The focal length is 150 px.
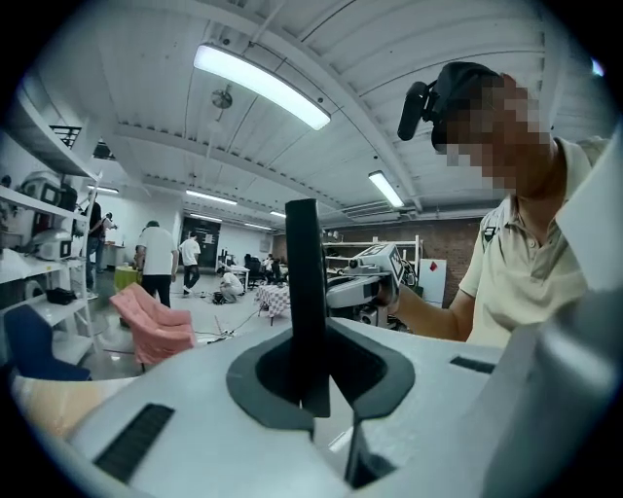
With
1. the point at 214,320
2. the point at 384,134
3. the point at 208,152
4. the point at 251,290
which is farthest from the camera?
the point at 251,290

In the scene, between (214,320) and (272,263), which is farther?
(272,263)

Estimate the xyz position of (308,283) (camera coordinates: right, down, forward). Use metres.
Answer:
(-0.003, 0.022, 0.087)

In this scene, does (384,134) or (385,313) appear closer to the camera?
(385,313)

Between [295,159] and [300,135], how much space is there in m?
0.553

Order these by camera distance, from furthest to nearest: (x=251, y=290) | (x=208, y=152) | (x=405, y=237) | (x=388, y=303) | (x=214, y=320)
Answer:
1. (x=251, y=290)
2. (x=405, y=237)
3. (x=214, y=320)
4. (x=208, y=152)
5. (x=388, y=303)

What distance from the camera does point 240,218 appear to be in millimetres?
5002

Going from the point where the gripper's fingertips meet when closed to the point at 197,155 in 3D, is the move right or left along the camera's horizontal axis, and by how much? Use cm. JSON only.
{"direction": "left", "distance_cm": 186.6}

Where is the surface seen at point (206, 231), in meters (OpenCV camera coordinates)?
(-3.990, -0.567, 4.771)

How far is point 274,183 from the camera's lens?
9.079 feet

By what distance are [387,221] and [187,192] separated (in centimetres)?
522.8

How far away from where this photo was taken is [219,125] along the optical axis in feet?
3.913

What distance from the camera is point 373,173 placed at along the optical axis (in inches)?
74.20

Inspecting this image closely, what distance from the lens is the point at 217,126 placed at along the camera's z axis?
3.949 feet

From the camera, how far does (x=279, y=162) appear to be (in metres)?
2.385

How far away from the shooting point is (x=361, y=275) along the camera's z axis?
0.836 ft

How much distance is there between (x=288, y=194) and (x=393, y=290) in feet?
12.641

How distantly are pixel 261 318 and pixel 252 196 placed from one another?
10.859ft

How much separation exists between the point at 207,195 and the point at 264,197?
1562 mm

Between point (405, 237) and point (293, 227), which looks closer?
point (293, 227)

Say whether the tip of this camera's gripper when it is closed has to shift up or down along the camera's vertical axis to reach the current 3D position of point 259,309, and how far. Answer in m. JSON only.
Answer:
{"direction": "down", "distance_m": 1.465}

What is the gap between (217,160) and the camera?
1955mm

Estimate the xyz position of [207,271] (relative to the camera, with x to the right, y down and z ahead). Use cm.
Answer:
(-400.5, 93.8, 482.2)

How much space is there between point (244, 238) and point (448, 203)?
646.9cm

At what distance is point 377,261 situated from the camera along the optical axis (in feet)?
0.854

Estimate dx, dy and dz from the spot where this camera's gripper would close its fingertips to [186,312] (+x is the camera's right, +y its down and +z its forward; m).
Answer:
(-1.481, 0.708, 1.191)

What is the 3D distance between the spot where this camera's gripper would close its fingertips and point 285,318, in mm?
3239
